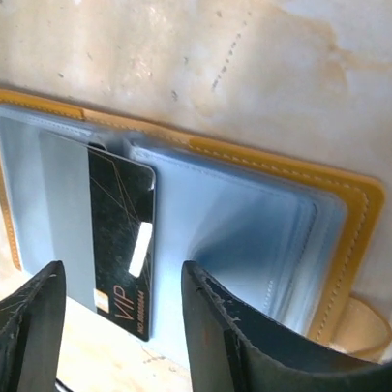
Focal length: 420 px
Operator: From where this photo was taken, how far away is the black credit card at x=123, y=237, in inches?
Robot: 6.2 inches
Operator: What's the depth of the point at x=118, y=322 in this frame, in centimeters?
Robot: 18.4 centimeters
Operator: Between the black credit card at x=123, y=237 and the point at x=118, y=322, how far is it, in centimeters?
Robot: 4.9 centimeters
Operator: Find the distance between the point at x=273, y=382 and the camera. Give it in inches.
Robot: 2.2 inches
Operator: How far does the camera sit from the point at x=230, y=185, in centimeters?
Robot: 13.0 centimeters
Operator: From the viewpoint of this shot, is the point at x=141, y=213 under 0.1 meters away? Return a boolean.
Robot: false
